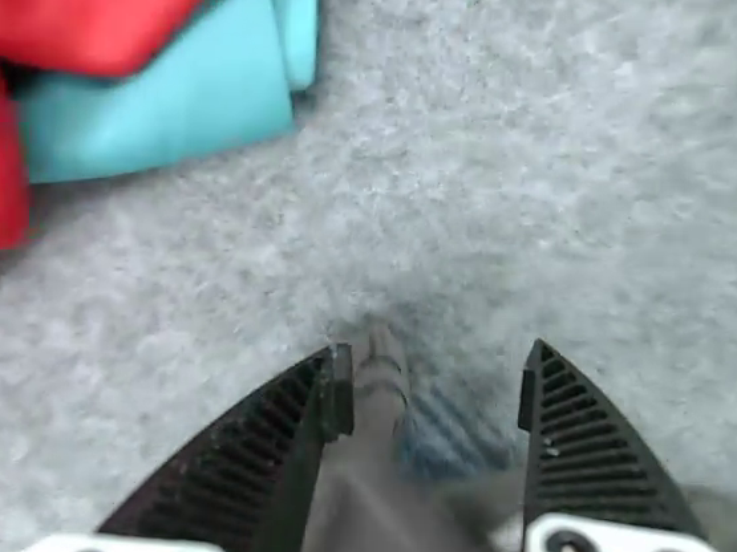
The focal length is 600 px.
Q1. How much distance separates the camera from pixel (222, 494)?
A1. 8.8 centimetres

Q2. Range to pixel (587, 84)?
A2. 12.7 centimetres

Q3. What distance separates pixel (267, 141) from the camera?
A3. 13.2 centimetres

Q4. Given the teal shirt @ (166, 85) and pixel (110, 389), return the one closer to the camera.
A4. The teal shirt @ (166, 85)

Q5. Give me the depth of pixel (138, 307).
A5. 15.0 centimetres

